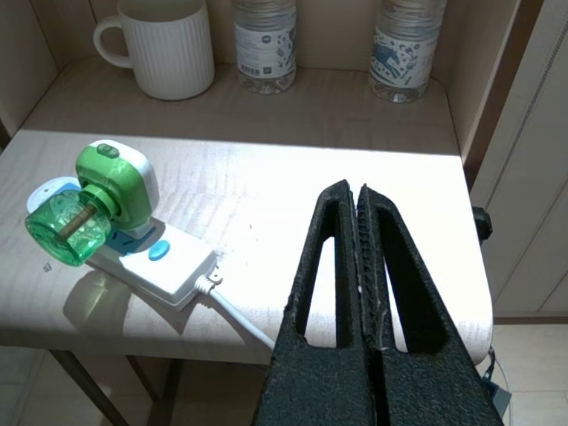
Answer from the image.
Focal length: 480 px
The z-distance from the camera to the pale wooden tabletop at pixel x=297, y=195 is 41.7 centimetres.
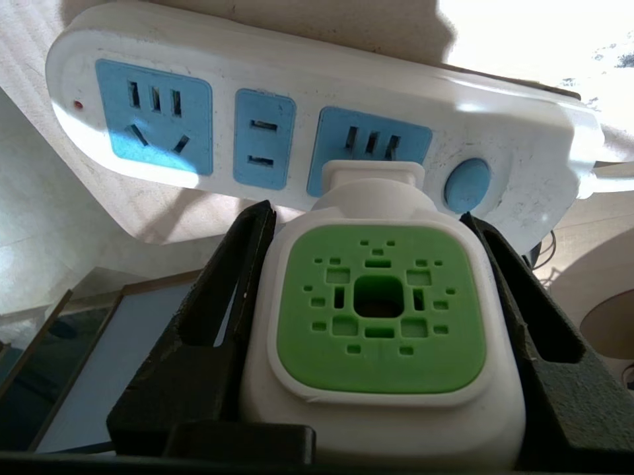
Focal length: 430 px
The z-distance from the camera to the point at x=10, y=232 is 149.5 centimetres.
